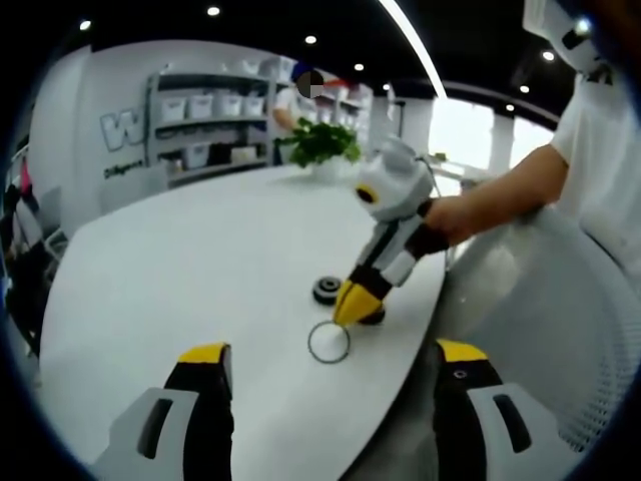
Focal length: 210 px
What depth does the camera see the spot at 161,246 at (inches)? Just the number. 14.7
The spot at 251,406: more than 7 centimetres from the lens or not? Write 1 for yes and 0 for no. 1
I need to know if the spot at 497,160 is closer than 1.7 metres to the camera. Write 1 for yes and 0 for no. 0
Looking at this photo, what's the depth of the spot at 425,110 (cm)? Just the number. 388.6
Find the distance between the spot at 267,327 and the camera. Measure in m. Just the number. 0.230
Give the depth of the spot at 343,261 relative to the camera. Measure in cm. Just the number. 36.6
